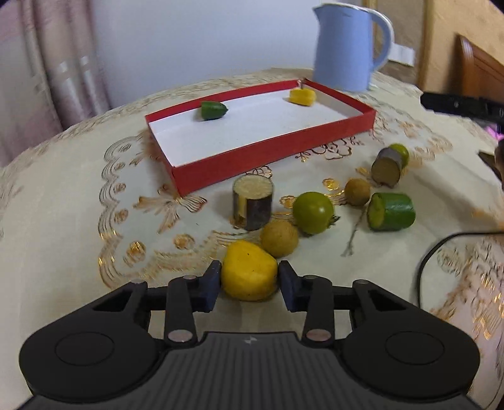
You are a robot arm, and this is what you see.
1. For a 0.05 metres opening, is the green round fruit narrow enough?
Yep
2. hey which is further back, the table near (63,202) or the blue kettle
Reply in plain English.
The blue kettle is the farther one.
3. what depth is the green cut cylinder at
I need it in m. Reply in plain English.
About 0.178 metres from the camera.
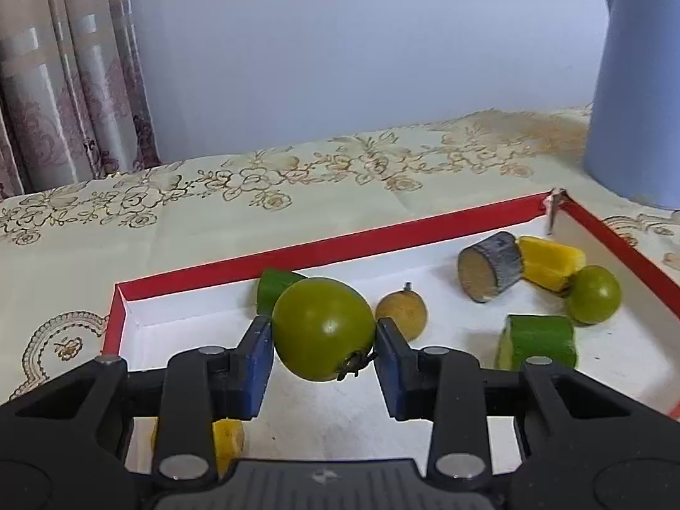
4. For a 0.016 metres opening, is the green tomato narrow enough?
Nope
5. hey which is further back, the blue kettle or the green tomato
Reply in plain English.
The blue kettle is the farther one.
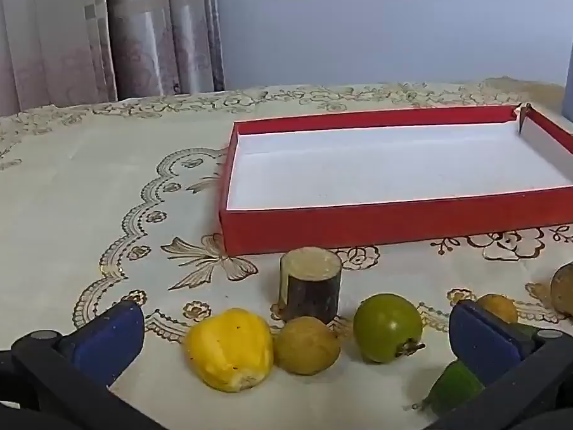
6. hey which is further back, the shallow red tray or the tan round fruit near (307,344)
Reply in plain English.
The shallow red tray is the farther one.
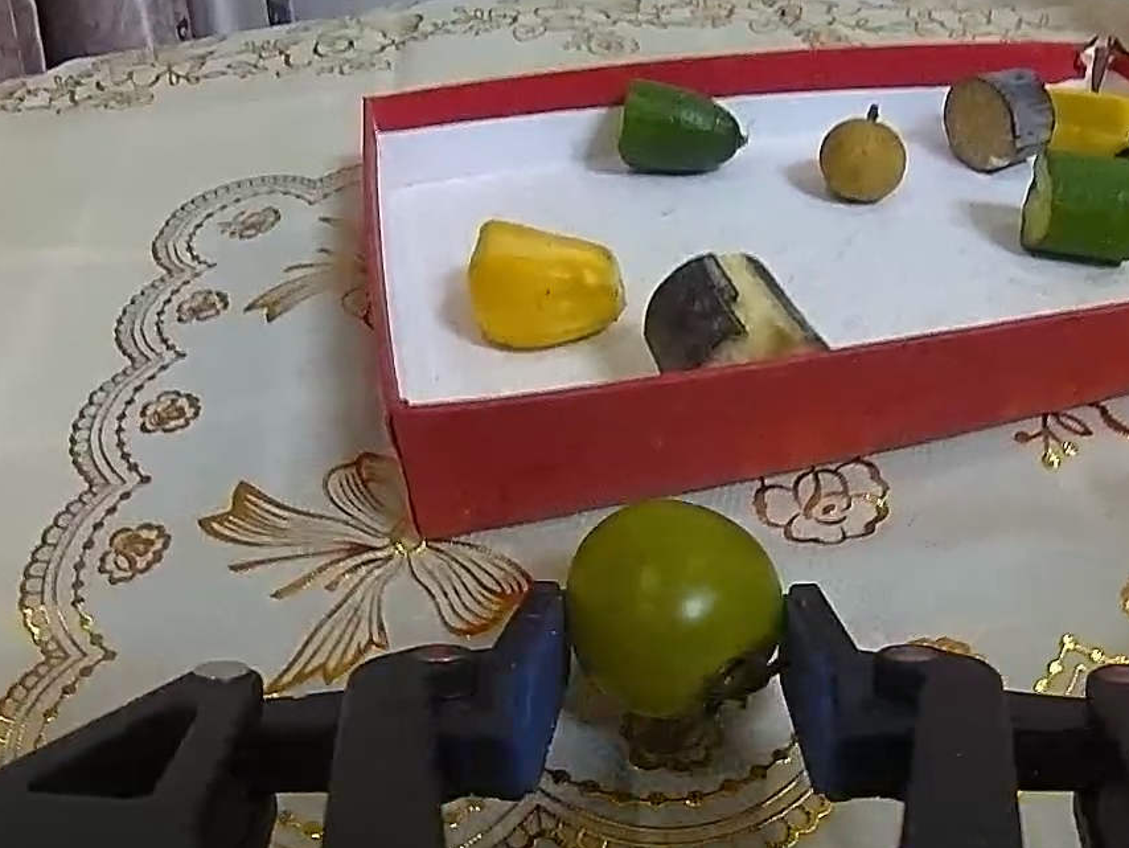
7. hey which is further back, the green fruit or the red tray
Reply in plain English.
The red tray is the farther one.
